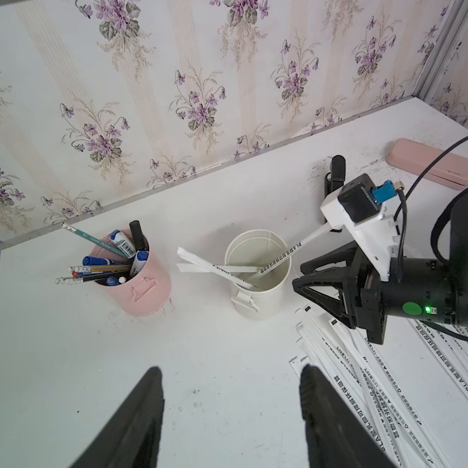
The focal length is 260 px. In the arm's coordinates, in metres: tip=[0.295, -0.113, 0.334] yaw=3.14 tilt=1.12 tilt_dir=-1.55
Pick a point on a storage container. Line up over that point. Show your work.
Storage container: at (258, 302)
Spot straight below the gripper: (250, 427)
Error right in the picture ~ 0.016 m
Error up in the picture ~ 0.130 m
Picture right, in the arm's axes = (cos(yaw), sin(yaw)) = (cos(3.14), sin(3.14)) = (-1.000, 0.002)
Picture up, in the arm's axes = (-sin(yaw), cos(yaw)) = (-0.002, -1.000)
Move = error right * picture right + error up * picture up = 0.016 * (-1.000, 0.002) + 0.130 * (-0.002, -1.000) = (-0.016, -0.130) m
Target = tip + move = (0.295, -0.113) + (-0.016, -0.130) = (0.279, -0.243) m
Distance to move = sqrt((-0.016)**2 + (-0.130)**2) = 0.131 m
Lined up before moving (within 0.02 m)? 0.131 >= 0.02, so no
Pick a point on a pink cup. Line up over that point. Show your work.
Pink cup: at (146, 283)
Spot straight below the gripper: (250, 427)
Error right in the picture ~ -0.147 m
Error up in the picture ~ 0.160 m
Picture right, in the arm's axes = (cos(yaw), sin(yaw)) = (cos(3.14), sin(3.14)) = (-1.000, 0.002)
Picture up, in the arm's axes = (-sin(yaw), cos(yaw)) = (-0.002, -1.000)
Move = error right * picture right + error up * picture up = -0.147 * (-1.000, 0.002) + 0.160 * (-0.002, -1.000) = (0.147, -0.160) m
Target = tip + move = (0.295, -0.113) + (0.147, -0.160) = (0.442, -0.273) m
Distance to move = sqrt(0.147**2 + (-0.160)**2) = 0.217 m
Lined up before moving (within 0.02 m)? 0.217 >= 0.02, so no
